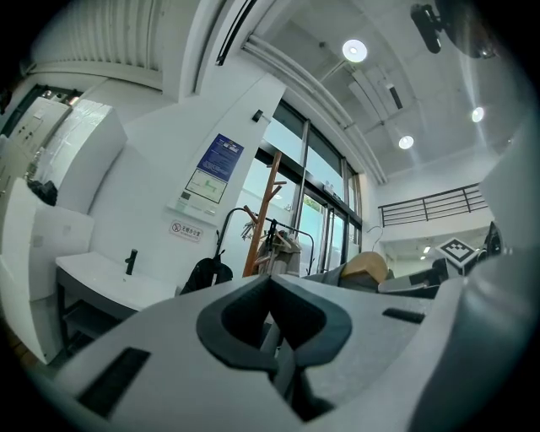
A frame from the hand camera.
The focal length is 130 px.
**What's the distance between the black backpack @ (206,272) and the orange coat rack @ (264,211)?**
around 2.1 ft

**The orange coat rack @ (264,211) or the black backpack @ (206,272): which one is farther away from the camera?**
the black backpack

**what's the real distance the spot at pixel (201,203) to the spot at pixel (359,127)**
around 17.3 ft

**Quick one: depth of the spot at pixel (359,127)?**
around 11.0 ft

